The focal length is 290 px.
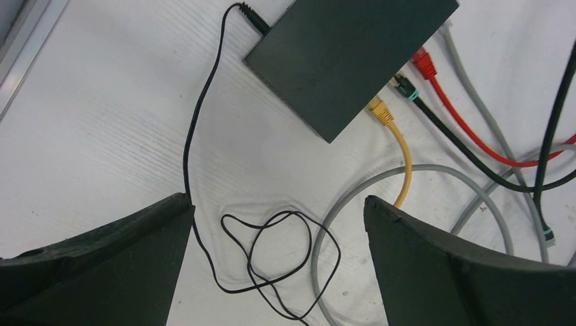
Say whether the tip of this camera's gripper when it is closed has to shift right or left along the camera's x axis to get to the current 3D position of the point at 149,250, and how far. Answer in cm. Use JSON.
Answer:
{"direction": "left", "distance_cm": 4.4}

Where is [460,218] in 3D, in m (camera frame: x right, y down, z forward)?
(0.211, 0.063, 0.353)

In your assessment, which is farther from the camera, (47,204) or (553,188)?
(553,188)

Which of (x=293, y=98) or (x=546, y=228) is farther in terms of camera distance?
(x=546, y=228)

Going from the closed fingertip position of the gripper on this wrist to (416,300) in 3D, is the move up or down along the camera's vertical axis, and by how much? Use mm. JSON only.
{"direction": "down", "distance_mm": 23}

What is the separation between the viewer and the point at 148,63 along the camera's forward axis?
0.227 m

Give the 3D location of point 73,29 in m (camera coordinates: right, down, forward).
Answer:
(-0.154, -0.099, 0.210)

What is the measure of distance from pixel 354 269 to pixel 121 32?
325 millimetres

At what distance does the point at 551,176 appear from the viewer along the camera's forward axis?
1.201 ft

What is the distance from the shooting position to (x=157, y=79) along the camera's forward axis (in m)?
0.233

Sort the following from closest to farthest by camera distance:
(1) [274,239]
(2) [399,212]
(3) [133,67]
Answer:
(2) [399,212], (3) [133,67], (1) [274,239]

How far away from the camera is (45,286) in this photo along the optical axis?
0.060 meters

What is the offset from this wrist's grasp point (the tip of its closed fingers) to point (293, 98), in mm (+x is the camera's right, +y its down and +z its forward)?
(11, -72, 88)

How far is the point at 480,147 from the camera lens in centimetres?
30.0

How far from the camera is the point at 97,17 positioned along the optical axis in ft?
0.692

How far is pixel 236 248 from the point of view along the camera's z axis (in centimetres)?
29.8

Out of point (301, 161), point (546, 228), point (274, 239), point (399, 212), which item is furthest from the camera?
point (546, 228)

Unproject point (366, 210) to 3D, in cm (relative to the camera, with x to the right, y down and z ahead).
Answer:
(3.9, 2.2, 14.4)

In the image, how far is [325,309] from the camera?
0.349 meters

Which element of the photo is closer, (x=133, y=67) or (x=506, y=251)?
(x=133, y=67)

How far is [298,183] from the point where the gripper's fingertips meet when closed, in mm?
142

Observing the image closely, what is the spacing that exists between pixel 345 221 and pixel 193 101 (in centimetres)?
19.5

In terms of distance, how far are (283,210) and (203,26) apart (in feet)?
0.586

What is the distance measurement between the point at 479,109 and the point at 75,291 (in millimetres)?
361

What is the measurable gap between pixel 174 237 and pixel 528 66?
0.378 meters

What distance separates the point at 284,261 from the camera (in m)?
0.316

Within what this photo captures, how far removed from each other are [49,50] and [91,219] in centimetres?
13.8
